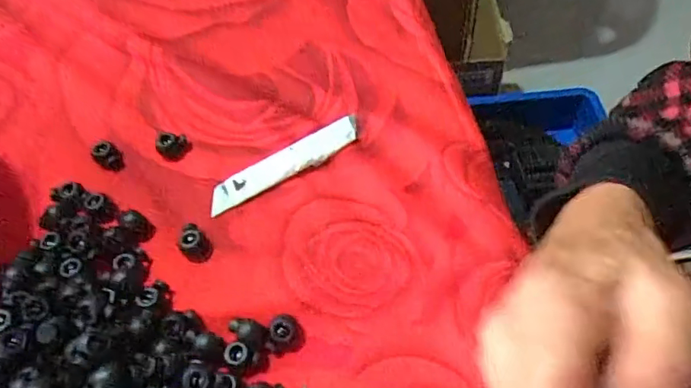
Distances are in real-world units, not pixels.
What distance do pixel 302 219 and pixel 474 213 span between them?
3.91 inches

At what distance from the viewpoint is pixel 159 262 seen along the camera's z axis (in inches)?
12.00

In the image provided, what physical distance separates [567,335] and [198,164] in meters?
0.248

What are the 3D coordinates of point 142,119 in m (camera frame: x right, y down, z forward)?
(-0.135, -0.050, 0.362)

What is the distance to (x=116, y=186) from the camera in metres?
0.334

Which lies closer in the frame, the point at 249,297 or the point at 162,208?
the point at 249,297

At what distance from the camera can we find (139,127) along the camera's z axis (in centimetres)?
35.7

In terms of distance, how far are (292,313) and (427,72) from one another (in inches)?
7.56

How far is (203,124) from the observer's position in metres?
0.360

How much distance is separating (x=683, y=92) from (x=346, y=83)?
7.78 inches

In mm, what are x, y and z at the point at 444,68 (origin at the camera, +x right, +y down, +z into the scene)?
(69, -87, 377)

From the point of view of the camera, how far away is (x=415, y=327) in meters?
0.282

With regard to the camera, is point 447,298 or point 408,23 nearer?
point 447,298

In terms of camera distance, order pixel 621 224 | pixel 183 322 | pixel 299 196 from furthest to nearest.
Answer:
1. pixel 299 196
2. pixel 183 322
3. pixel 621 224

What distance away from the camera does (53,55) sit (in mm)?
400

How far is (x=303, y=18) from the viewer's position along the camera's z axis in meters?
0.411

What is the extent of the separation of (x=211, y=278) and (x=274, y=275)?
1.37 inches

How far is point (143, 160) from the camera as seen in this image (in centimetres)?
34.4

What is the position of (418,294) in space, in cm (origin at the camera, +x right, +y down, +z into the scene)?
(3.9, 5.3, 28.8)

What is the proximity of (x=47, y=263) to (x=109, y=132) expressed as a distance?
0.330 ft

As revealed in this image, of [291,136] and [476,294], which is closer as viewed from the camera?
[476,294]

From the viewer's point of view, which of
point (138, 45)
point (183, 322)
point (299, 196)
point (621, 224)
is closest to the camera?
point (621, 224)

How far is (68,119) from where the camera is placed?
0.368 m
